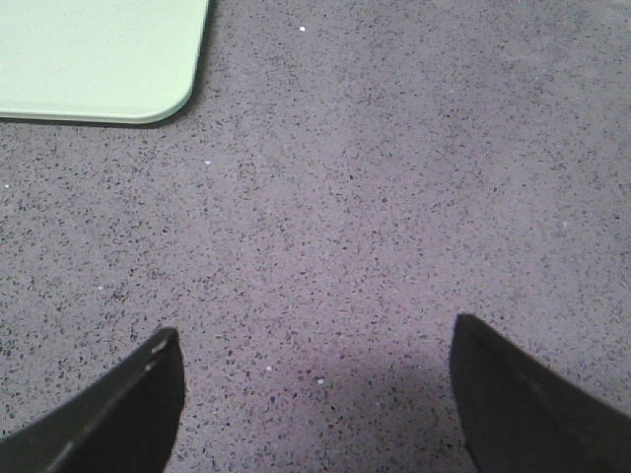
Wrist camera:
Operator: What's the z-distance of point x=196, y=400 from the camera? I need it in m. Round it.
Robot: Point x=196, y=400 sits about 0.24 m away.
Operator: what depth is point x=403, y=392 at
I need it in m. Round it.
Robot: Close to 0.25 m.
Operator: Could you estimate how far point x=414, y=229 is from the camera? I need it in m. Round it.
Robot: 0.29 m or so.
